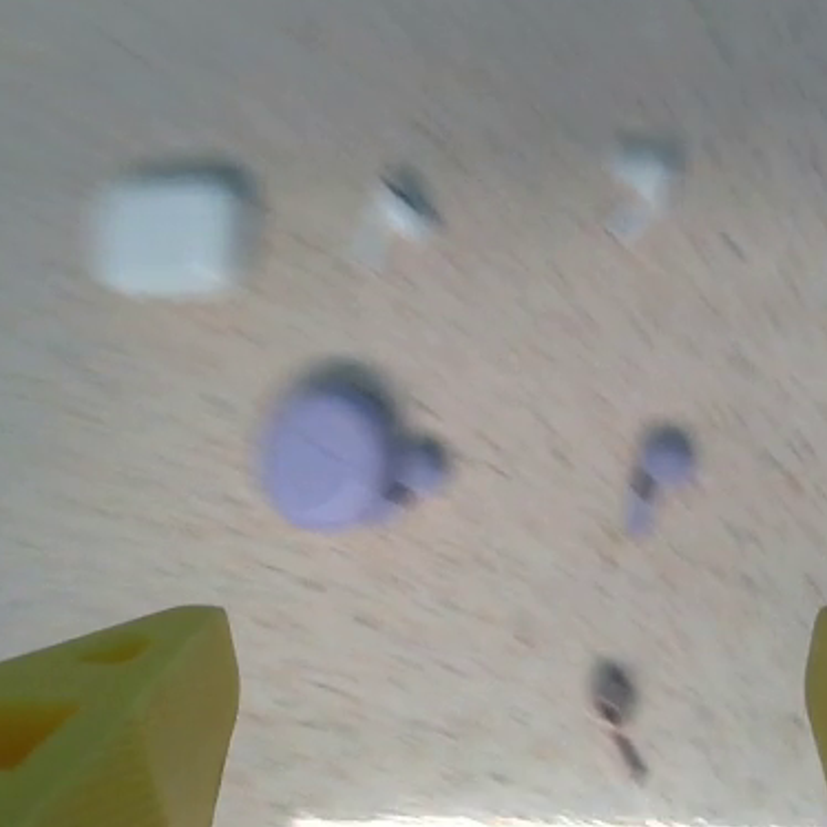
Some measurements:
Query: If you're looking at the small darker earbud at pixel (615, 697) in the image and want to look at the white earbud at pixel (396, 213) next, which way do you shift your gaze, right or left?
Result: left
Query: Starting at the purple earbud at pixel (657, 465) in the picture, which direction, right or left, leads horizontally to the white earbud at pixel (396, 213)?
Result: left
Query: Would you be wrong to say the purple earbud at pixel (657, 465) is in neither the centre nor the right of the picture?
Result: yes
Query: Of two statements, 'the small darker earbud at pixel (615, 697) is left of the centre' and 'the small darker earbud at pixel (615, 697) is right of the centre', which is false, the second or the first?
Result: the first
